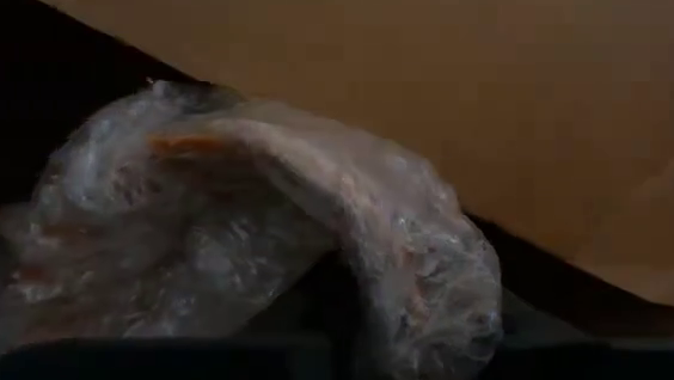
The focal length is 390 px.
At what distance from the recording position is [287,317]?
0.06m

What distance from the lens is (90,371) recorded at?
0.116 feet

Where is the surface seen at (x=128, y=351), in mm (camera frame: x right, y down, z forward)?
(-18, 14, 35)

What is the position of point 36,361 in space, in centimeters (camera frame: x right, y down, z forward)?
(-2.7, 1.5, 3.5)

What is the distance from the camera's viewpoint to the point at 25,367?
35mm

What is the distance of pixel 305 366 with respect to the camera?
3.5 cm

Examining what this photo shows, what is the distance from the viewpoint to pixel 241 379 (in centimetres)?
3.6

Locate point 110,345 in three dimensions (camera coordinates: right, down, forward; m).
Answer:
(-0.020, 0.014, 0.035)

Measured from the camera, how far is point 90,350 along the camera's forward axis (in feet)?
0.11

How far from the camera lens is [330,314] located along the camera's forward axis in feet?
0.20

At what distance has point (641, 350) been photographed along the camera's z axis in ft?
0.11

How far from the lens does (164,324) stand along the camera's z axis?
0.343 ft
